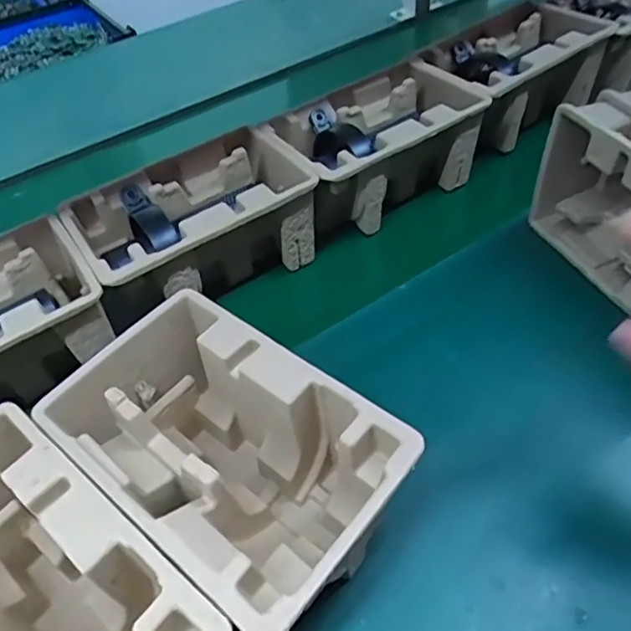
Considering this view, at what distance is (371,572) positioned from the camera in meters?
0.381

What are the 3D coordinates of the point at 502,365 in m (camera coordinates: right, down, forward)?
(0.173, 0.046, 0.512)

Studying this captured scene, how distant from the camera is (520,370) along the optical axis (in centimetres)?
50.4

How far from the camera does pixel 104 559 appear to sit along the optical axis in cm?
30.9

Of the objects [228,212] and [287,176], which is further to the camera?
[287,176]

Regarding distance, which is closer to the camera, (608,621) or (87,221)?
(608,621)

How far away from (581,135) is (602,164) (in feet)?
0.111

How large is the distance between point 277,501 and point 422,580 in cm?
11.9

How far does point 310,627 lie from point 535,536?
0.184 metres

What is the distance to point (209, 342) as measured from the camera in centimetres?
39.6

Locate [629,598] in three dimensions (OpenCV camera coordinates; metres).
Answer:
(0.214, 0.193, 0.377)

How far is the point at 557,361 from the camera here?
509 mm

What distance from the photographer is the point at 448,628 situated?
14.21 inches

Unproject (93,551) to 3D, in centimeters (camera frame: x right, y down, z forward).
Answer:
(-12.2, 12.9, 30.4)

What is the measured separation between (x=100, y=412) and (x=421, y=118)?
42.0 cm

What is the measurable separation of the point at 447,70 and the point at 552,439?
432 mm

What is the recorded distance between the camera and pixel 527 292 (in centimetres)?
55.6

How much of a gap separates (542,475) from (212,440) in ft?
0.897

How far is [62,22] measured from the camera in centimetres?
148.1

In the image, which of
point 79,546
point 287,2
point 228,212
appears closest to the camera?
point 79,546

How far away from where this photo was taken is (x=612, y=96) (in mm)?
517

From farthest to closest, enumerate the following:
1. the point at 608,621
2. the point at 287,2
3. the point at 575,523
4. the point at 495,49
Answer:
1. the point at 287,2
2. the point at 495,49
3. the point at 575,523
4. the point at 608,621
